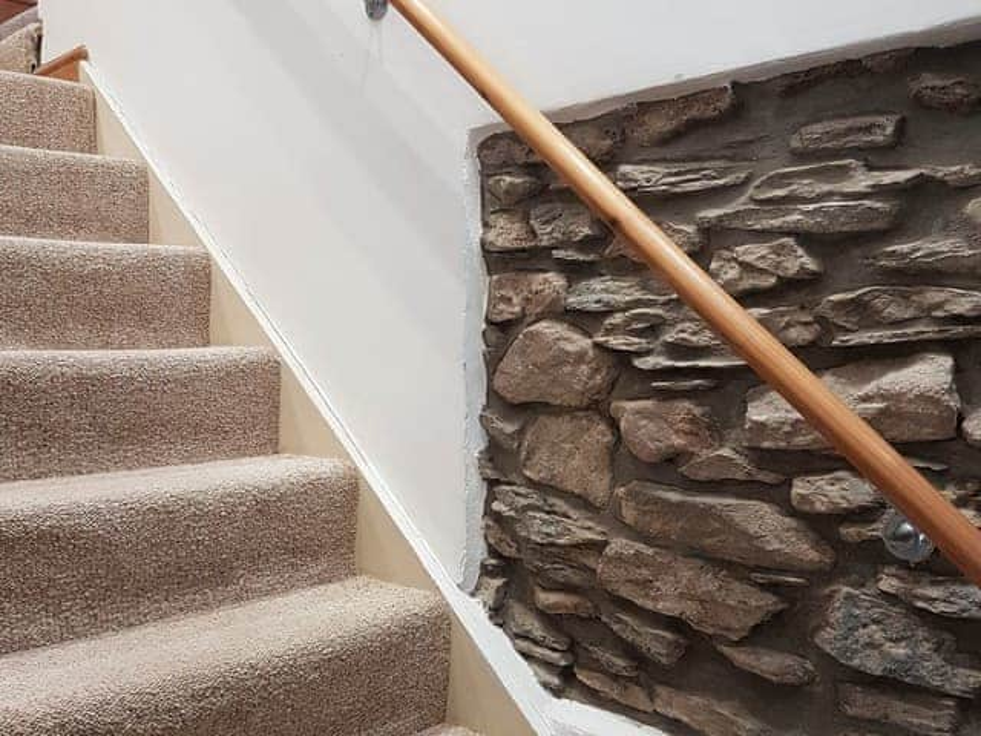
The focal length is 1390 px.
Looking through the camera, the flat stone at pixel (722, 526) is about 1.66 m away.
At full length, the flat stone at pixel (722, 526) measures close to 0.27 m.
